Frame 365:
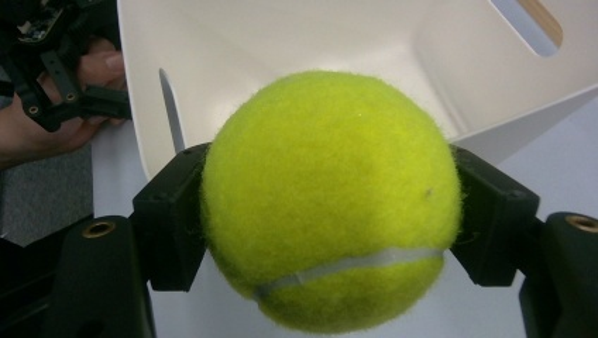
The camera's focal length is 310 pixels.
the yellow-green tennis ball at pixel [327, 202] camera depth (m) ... 0.06
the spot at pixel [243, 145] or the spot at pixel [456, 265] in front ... spot at pixel [243, 145]
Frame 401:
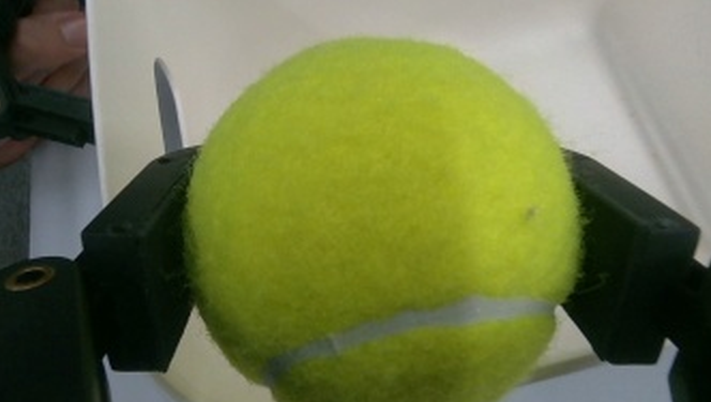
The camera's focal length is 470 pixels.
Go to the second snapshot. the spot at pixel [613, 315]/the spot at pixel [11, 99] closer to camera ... spot at pixel [613, 315]
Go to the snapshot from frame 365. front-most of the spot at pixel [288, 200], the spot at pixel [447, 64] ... spot at pixel [288, 200]
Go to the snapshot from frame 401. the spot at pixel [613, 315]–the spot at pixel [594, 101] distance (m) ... 0.24
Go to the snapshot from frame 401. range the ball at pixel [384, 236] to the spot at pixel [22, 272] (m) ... 0.06
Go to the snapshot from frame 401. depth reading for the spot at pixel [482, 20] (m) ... 0.29
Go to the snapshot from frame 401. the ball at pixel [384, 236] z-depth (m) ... 0.06
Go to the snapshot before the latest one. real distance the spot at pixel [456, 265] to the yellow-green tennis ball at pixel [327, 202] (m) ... 0.23
